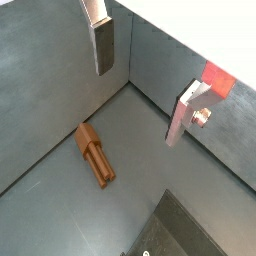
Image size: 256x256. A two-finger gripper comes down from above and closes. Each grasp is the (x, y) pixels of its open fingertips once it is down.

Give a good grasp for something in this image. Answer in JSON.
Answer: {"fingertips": [[78, 157], [102, 138]]}

